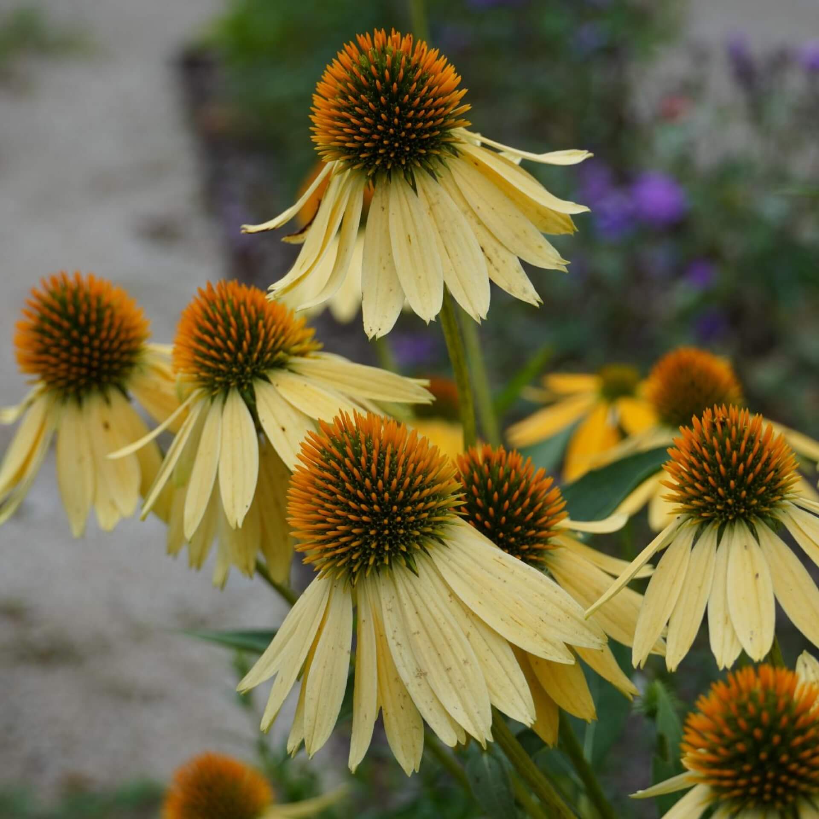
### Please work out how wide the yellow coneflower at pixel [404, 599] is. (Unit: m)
About 0.07 m, judging by the image.

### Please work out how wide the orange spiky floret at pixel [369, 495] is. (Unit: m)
About 0.04 m, judging by the image.

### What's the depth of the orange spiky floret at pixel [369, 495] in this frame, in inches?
Roughly 13 in from the viewpoint.

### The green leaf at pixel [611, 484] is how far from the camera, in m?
That's 0.38 m.

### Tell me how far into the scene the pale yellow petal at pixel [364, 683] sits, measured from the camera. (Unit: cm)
The pale yellow petal at pixel [364, 683] sits about 31 cm away.

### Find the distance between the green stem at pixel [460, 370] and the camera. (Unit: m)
0.34 m.

